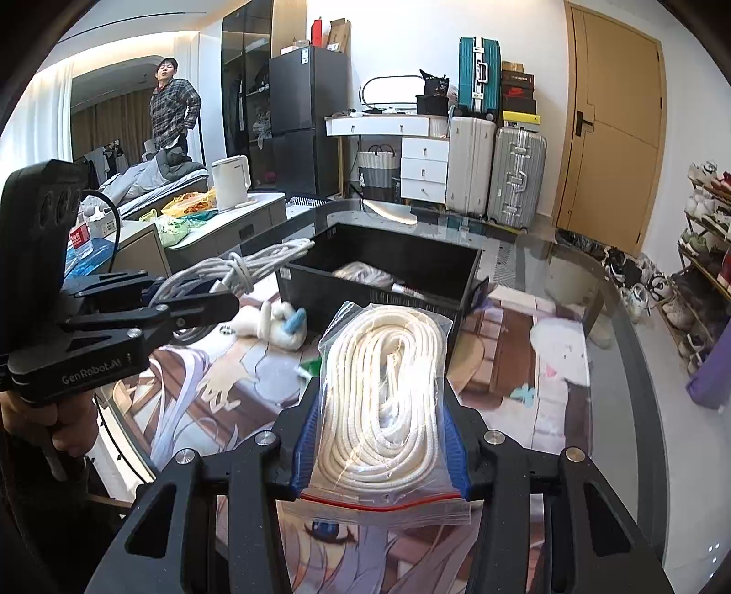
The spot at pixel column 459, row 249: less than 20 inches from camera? Yep.
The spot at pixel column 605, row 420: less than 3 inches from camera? Nope.
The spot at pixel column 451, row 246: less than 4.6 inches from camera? Nope.
